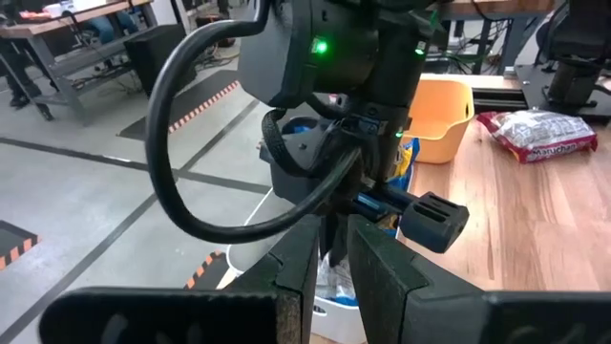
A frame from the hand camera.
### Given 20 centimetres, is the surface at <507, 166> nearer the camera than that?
no

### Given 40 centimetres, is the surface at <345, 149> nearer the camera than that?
yes

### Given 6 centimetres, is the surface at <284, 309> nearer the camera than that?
yes

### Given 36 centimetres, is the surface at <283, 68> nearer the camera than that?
yes

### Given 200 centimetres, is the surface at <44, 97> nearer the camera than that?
no

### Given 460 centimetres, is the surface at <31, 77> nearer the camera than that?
yes

